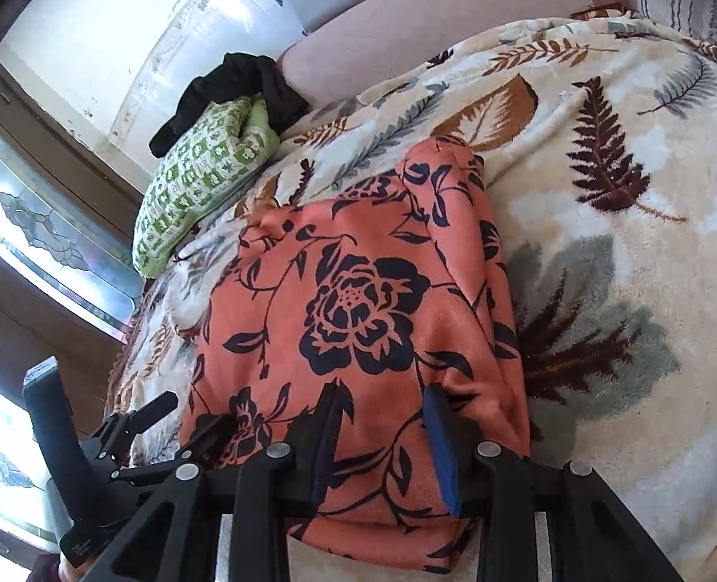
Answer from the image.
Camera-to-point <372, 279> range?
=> About 16 centimetres from the camera.
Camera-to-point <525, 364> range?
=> About 13 centimetres from the camera.
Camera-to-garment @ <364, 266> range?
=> About 17 centimetres from the camera.
